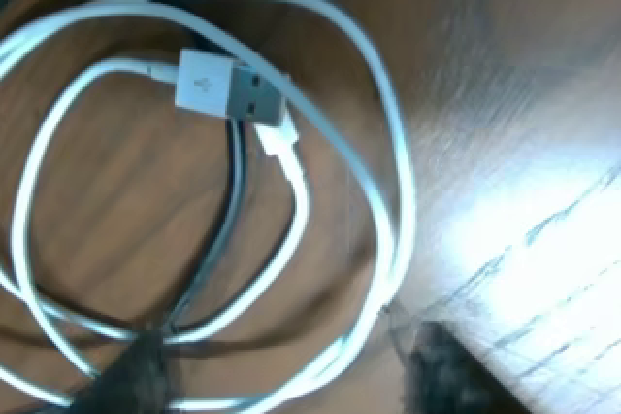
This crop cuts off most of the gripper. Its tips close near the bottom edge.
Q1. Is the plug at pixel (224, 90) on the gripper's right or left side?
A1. left

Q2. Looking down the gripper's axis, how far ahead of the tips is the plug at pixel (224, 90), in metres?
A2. 0.063

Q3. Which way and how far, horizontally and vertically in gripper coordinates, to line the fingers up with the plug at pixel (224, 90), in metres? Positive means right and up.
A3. [-0.013, 0.028]

